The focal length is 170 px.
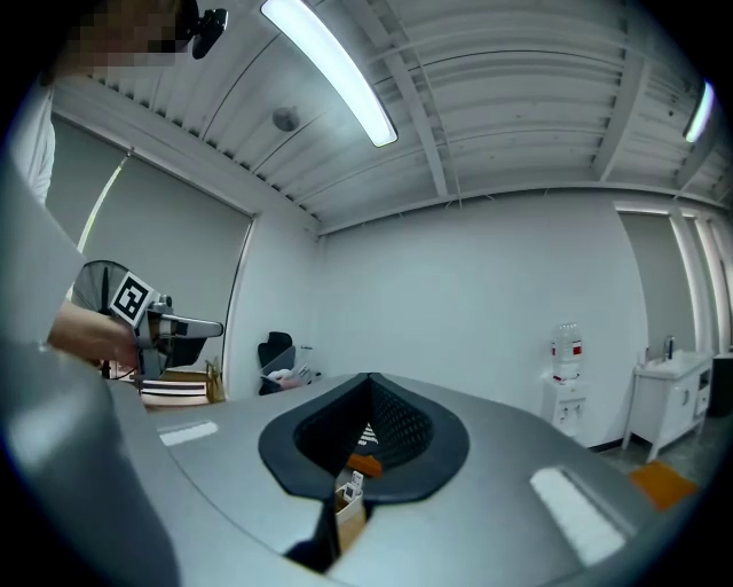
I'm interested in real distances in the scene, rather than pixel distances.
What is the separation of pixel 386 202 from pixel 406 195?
25.9 cm

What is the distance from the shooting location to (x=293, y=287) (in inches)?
88.72

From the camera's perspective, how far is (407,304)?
5.893 ft

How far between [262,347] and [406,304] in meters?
1.67

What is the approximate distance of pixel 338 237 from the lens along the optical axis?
8.453 feet

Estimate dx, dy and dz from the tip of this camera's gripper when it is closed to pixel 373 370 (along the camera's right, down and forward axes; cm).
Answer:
(6.9, 83.1, 167.4)

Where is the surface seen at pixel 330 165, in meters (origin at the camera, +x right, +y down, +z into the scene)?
(-0.406, -1.329, 1.610)

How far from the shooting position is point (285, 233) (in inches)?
85.95

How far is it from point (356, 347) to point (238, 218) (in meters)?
2.16

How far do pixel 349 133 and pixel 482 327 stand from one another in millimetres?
2111

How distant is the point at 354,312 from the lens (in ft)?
6.86

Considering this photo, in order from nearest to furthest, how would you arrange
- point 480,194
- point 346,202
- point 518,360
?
1. point 518,360
2. point 480,194
3. point 346,202

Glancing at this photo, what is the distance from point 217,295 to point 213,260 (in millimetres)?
379

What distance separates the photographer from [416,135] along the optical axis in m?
1.21

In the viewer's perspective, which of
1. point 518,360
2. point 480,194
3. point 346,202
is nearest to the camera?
point 518,360

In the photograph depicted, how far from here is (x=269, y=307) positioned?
192.0 centimetres

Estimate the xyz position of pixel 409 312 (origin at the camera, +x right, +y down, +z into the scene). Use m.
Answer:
(0.428, 0.238, 1.764)

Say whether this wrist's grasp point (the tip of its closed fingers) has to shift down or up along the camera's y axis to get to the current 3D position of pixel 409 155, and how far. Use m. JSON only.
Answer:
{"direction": "up", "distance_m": 1.362}

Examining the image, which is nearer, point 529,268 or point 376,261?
point 529,268

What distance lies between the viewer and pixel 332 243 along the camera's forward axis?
2.60 m

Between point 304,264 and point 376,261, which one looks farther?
point 304,264

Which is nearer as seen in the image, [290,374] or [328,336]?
[290,374]

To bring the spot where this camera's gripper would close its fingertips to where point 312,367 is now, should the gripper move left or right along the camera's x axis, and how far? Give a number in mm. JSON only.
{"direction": "left", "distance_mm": 662}

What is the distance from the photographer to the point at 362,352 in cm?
190.6

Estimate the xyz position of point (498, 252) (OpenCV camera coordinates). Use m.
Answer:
(1.270, -0.357, 1.439)

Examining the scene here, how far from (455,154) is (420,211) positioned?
0.78 m

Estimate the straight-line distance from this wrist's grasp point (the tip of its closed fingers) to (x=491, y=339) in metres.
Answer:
1.68
